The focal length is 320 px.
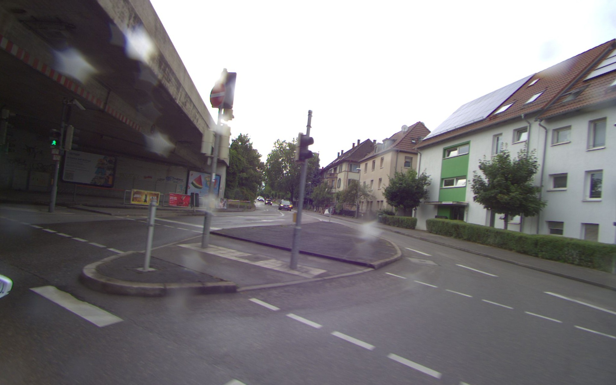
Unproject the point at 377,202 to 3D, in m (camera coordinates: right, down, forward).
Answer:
(9.61, 0.26, 44.42)

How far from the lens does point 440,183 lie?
30110mm

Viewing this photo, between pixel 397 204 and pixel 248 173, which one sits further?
pixel 248 173

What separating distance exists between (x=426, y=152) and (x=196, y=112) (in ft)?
79.2

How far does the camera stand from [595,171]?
17087mm

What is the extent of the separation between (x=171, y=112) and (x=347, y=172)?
157ft

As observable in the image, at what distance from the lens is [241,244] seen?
895 cm

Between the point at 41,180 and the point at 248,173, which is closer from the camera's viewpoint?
the point at 41,180

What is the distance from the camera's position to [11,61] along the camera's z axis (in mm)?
8497

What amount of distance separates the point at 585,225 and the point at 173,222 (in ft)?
69.2

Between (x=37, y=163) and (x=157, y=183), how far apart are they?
907 centimetres

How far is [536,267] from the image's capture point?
12.7 meters

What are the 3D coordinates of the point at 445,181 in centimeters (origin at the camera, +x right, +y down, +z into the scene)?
(1279, -180, 2986)

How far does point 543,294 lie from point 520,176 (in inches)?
535

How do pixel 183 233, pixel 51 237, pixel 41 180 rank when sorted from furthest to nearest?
pixel 41 180, pixel 183 233, pixel 51 237

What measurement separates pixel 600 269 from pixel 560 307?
394 inches

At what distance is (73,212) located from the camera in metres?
12.2

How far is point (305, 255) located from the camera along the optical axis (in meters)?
8.45

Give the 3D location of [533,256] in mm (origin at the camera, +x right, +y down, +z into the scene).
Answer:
(11443, 2724, 16202)

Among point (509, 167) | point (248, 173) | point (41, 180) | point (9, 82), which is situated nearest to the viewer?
point (9, 82)

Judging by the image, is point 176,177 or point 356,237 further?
point 176,177

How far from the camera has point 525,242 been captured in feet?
53.9

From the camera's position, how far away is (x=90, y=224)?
9.59 metres
